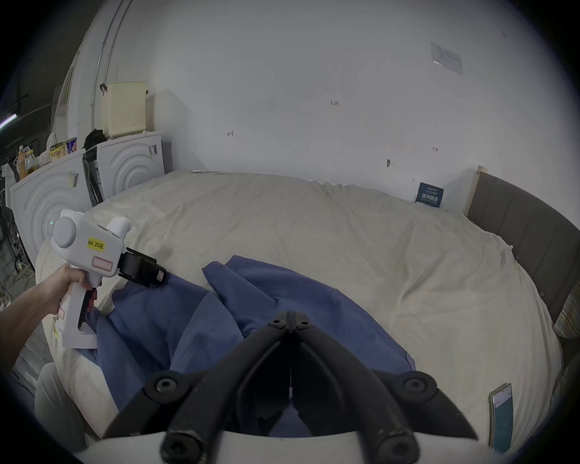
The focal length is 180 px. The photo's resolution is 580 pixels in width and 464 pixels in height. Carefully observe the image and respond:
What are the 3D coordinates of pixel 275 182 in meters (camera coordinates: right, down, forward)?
(-0.068, -0.239, 0.841)

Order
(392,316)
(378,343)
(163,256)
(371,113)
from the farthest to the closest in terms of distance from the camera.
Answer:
(371,113) → (163,256) → (392,316) → (378,343)

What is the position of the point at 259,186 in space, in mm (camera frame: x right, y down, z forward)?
(-136, -202, 772)

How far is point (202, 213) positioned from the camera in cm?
50.4

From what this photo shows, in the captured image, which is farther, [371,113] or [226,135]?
[226,135]

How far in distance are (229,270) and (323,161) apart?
2.891ft

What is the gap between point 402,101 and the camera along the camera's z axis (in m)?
0.667

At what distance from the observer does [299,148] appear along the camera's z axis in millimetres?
964

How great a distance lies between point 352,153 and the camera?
0.894 metres

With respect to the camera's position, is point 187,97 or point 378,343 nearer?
point 378,343

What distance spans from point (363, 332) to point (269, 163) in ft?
3.426

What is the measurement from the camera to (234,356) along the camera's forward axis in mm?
61

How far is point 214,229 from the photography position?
43.2cm

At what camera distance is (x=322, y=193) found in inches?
28.80

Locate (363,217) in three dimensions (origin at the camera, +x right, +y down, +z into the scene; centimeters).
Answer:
(23.7, -4.7, 55.1)

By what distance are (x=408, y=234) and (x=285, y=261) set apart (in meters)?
0.394

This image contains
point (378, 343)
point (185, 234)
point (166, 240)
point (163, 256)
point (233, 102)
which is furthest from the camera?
point (233, 102)

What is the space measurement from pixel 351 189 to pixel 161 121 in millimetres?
1621

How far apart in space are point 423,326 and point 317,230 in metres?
0.324

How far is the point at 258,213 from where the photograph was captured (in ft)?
1.742

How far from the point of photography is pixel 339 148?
35.52 inches

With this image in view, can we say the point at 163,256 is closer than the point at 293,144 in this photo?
Yes

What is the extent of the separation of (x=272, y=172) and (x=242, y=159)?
0.751ft
